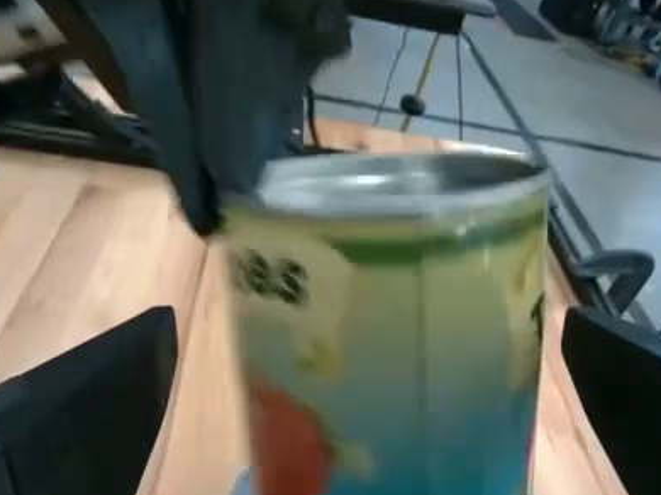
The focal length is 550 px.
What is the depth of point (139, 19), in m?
0.121
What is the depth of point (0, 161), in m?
0.566
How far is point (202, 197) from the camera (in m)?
0.105
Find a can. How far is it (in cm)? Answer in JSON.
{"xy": [385, 243], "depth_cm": 8.6}
